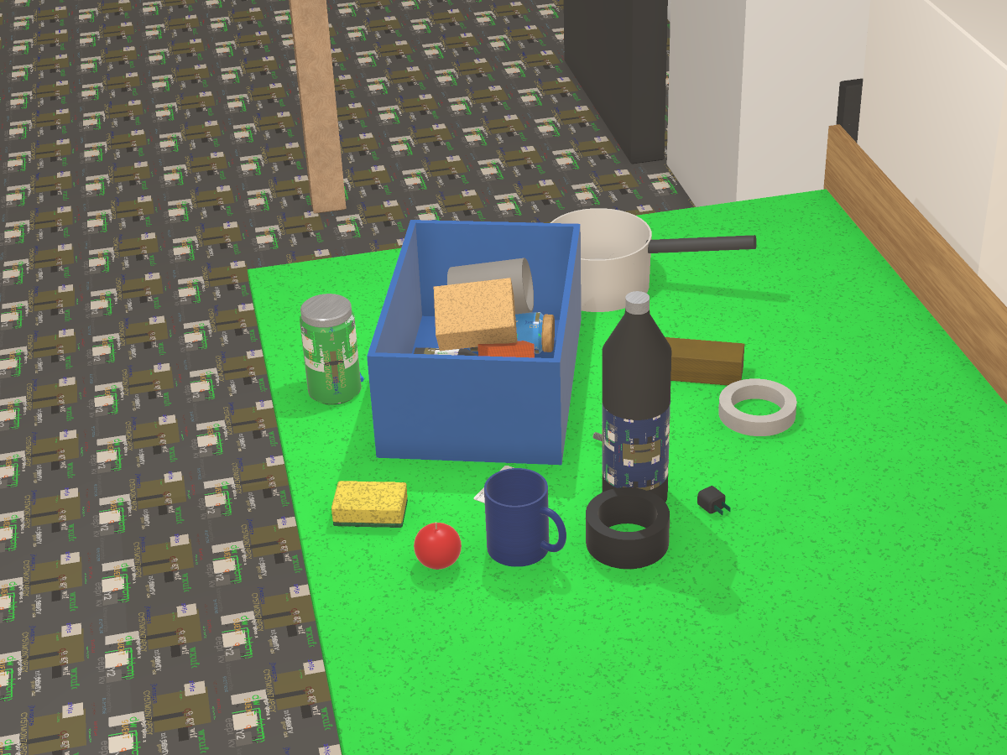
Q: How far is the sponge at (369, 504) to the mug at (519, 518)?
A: Roughly 0.23 meters
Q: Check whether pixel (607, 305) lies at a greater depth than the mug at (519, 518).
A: Yep
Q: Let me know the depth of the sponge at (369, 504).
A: Roughly 2.22 meters
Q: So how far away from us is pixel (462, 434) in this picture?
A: Roughly 2.32 meters
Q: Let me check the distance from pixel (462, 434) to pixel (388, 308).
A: Roughly 0.21 meters
